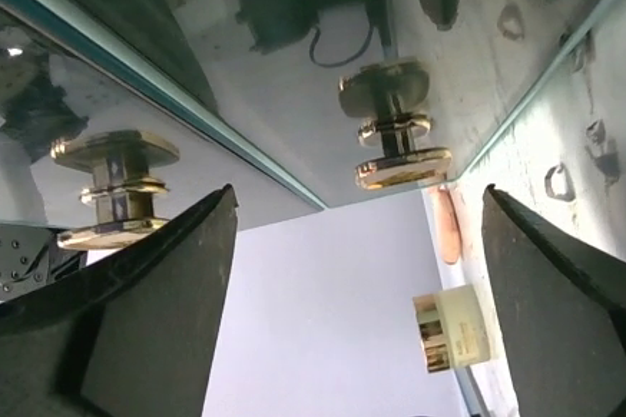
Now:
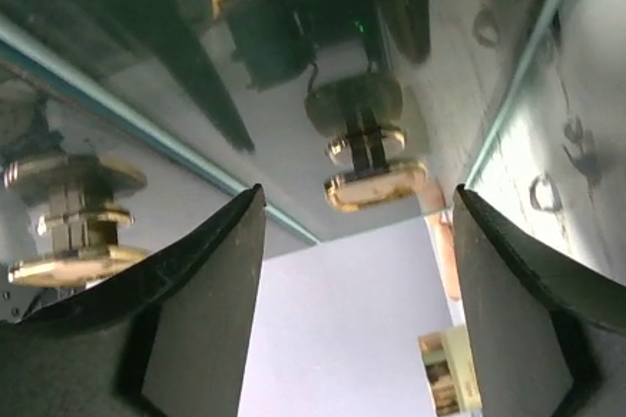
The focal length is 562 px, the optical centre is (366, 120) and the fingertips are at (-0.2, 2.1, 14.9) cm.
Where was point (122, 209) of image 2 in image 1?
[158, 182]
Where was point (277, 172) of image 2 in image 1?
[300, 148]
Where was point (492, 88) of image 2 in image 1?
[516, 82]
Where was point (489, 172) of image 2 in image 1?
[498, 152]
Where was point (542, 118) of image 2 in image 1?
[562, 115]
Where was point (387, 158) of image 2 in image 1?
[415, 145]
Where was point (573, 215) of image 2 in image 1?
[587, 206]
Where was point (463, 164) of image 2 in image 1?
[472, 142]
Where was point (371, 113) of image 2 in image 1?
[399, 100]
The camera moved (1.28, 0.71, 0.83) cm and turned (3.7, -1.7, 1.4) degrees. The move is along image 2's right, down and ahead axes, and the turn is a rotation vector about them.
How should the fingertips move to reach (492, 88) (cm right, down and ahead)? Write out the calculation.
Match in image 1: (516, 82)
Lens distortion: small
Corrected for the turn = (516, 82) rotated by (-3.7, 1.7, -1.4) degrees = (533, 114)
Disparity in x = 533 - 492 = 41 px
Pixels from centre = 533 - 366 = 167 px
Depth = (focal length * move right - pixels from centre * move ahead) / disparity = (562 * 1.28 - 167 * 0.83) / 41 = (719.36 - 138.61) / 41 = 580.75 / 41 = 14.2 cm
Right of the camera = (x - centre x) * depth / focal length = (492 - 366) * 14.2 / 562 = 3.2 cm
Down from the camera = (y - centre y) * depth / focal length = (88 - 120) * 14.2 / 562 = -0.8 cm
From the fingertips = (right, down, depth) - fingertips = (3.2, -0.8, 14.2) - (-0.2, 2.1, 14.9) = (3.4, -2.9, -0.7) cm
Is that point where the fingertips would close? no
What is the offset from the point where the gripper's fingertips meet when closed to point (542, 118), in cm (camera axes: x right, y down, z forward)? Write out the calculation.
Match in image 1: (562, 115)
Lens distortion: small
Corrected for the turn = (562, 115) rotated by (-3.7, 1.7, -1.4) degrees = (581, 146)
Disparity in x = 581 - 542 = 39 px
Pixels from centre = 581 - 366 = 215 px
Depth = (focal length * move right - pixels from centre * move ahead) / disparity = (562 * 1.28 - 215 * 0.83) / 39 = (719.36 - 178.45) / 39 = 540.91 / 39 = 13.9 cm
Right of the camera = (x - centre x) * depth / focal length = (542 - 366) * 13.9 / 562 = 4.4 cm
Down from the camera = (y - centre y) * depth / focal length = (118 - 120) * 13.9 / 562 = 0.0 cm
From the fingertips = (right, down, depth) - fingertips = (4.4, 0.0, 13.9) - (-0.2, 2.1, 14.9) = (4.6, -2.1, -1.0) cm
Is that point where the fingertips would close? no
